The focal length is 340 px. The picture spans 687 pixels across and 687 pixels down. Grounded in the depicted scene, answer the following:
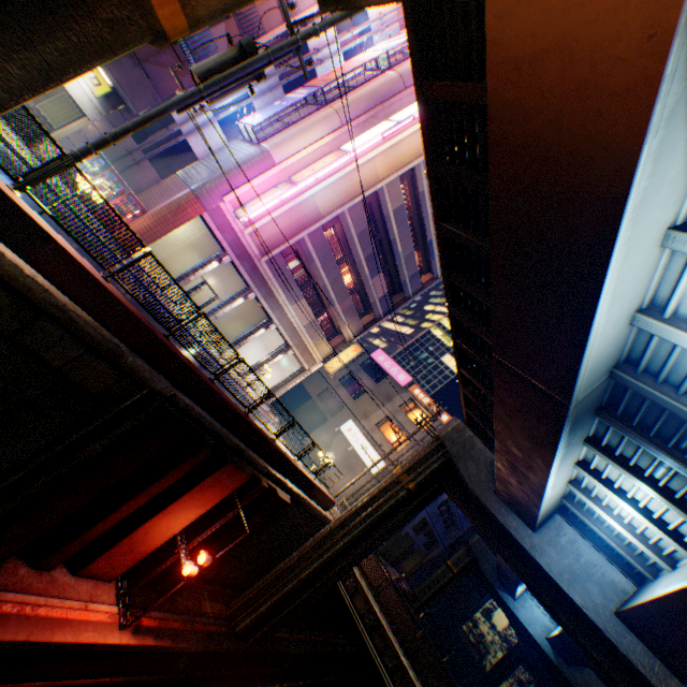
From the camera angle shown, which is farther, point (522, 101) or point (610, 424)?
point (610, 424)

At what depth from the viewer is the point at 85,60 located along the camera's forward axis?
457cm

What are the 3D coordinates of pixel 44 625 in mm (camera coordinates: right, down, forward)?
(-8234, 7761, 9461)

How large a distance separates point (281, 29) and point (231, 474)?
2199cm

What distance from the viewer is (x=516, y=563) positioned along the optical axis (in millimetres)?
15406

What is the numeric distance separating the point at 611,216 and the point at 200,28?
247 inches

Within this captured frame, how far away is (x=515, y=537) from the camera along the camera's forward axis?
14844 millimetres

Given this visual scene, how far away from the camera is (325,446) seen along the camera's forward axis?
34469 mm

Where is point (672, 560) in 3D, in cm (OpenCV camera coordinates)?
(990, 654, 1034)

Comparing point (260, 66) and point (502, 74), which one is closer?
point (502, 74)

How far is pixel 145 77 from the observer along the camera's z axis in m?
13.7

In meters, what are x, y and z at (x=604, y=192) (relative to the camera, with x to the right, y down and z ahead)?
(3.22, -1.86, 4.23)

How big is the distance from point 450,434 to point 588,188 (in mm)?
16132

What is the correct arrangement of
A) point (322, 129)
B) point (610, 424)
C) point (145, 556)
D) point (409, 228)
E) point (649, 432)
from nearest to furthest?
point (649, 432) → point (610, 424) → point (145, 556) → point (322, 129) → point (409, 228)

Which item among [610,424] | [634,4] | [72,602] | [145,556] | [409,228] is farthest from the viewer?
[409,228]

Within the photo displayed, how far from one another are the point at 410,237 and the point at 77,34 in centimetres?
2352

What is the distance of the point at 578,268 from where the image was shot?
17.0 ft

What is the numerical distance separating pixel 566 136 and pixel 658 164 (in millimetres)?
1051

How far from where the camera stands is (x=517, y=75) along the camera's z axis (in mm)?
4262

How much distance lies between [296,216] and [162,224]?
736cm

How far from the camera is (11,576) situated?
9.50m

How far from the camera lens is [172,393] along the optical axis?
33.6ft

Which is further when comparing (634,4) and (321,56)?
(321,56)
